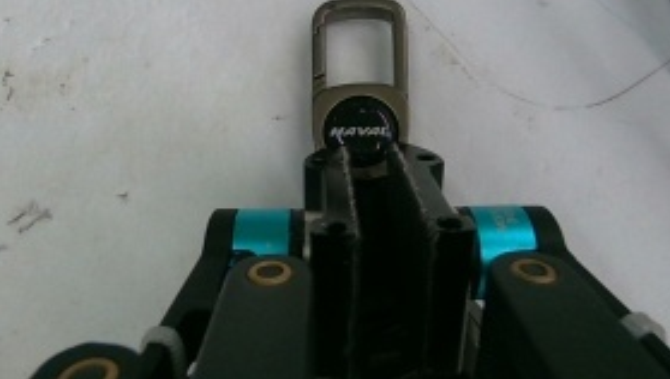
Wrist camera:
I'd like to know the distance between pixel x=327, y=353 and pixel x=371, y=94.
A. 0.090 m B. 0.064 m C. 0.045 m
C
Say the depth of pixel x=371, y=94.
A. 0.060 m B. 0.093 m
B
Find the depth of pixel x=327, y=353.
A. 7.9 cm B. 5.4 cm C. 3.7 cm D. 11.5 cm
A
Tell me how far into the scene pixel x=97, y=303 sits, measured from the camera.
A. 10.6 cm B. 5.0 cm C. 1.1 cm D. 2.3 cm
A
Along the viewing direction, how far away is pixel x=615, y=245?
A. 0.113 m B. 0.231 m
A
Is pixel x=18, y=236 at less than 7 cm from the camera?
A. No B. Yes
A
